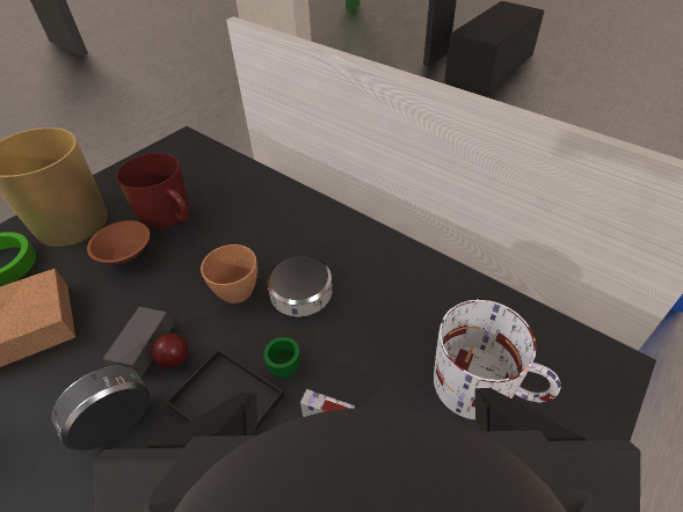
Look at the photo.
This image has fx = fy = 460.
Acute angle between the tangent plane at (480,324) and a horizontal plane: 88 degrees
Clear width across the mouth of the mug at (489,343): 9.5 centimeters
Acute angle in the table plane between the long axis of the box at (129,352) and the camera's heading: 16 degrees
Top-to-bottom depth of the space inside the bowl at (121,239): 2.6 centimeters
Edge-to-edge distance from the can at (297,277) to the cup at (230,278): 1.5 centimeters
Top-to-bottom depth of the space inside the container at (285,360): 2.4 centimeters
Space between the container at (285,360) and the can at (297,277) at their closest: 4.6 centimeters
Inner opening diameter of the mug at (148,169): 8.7 centimeters
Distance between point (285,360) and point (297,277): 11.0 centimeters
